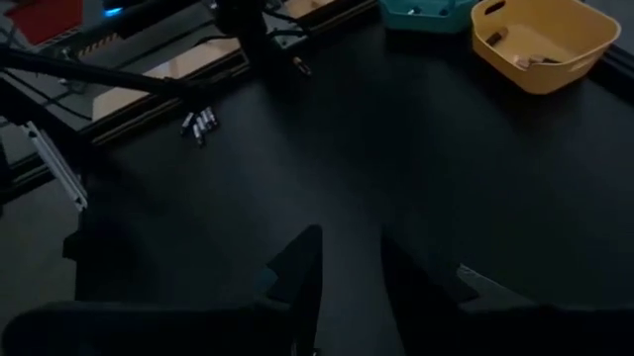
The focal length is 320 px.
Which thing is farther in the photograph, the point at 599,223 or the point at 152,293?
the point at 152,293

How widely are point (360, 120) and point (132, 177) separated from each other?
373mm

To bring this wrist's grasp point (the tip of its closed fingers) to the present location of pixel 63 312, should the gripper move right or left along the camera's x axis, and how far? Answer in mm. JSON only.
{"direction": "left", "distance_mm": 38}

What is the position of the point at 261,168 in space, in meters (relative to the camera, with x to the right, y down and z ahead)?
(-0.083, -0.014, 0.457)

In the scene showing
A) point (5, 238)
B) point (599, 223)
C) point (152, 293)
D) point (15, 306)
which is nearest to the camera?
point (599, 223)

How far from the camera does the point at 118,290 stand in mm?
410

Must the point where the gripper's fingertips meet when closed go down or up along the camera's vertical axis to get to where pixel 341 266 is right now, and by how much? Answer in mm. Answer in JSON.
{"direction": "down", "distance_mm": 79}

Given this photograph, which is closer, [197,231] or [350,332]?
[350,332]

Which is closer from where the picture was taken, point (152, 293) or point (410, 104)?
point (152, 293)

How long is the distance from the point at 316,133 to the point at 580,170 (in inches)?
12.52

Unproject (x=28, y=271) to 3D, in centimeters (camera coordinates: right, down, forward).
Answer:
(-42.8, 13.7, 46.6)

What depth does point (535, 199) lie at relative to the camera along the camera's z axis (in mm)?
343

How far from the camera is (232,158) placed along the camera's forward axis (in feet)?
1.581

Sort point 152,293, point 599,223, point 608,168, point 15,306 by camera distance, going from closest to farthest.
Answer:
point 599,223
point 608,168
point 152,293
point 15,306

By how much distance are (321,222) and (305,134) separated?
144 mm

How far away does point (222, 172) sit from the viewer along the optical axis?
0.472 m

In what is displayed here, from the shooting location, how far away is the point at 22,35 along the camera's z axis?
2037 mm

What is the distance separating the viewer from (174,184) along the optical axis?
48.2 centimetres

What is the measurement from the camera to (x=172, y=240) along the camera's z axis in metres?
0.430

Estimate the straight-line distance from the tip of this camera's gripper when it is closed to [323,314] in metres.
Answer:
0.258

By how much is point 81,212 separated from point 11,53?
0.235m

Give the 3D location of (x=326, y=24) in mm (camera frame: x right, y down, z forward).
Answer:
(13, -282, 583)

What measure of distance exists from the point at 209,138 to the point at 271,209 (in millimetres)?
184

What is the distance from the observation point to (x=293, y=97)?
520 mm

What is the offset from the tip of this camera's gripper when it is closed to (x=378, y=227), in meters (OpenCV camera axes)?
(0.058, 0.038, 0.259)

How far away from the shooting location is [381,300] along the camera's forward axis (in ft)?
1.078

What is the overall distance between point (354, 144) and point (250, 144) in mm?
160
